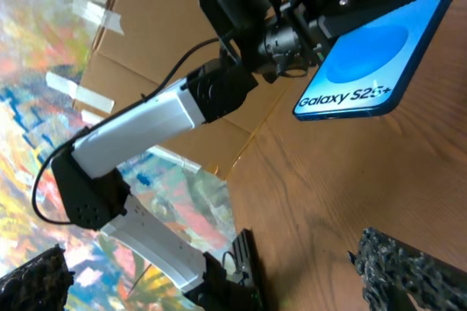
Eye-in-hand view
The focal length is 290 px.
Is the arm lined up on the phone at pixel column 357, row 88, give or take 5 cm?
Nope.
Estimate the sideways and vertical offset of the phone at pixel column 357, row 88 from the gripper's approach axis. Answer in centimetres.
10.3 cm to the right, 3.5 cm up.
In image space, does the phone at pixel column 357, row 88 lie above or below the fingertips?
Above.
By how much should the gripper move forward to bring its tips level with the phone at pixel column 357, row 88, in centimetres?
11.9 cm.
